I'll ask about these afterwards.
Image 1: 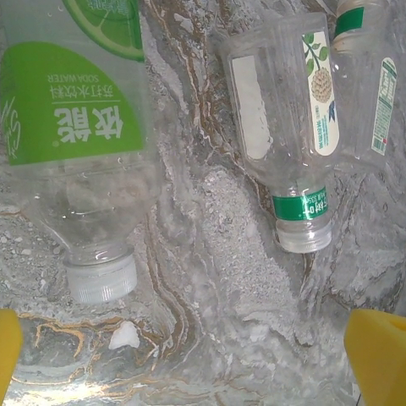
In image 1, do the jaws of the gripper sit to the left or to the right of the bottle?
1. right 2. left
1.
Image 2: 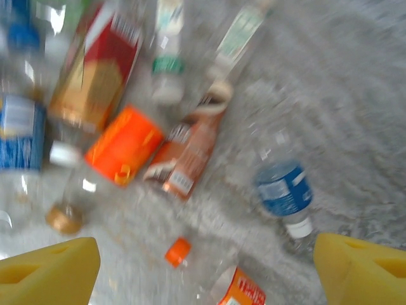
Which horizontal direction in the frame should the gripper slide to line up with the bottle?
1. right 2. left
1.
